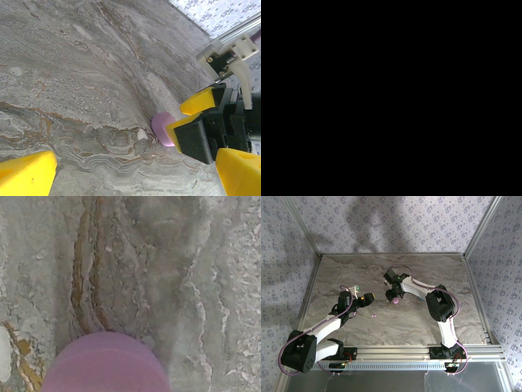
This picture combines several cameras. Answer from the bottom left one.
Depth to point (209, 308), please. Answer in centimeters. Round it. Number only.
13
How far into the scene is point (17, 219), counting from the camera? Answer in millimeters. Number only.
117
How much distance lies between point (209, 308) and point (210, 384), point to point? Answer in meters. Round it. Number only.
0.03
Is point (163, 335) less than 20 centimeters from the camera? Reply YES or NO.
YES
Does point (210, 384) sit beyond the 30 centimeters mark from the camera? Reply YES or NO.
NO
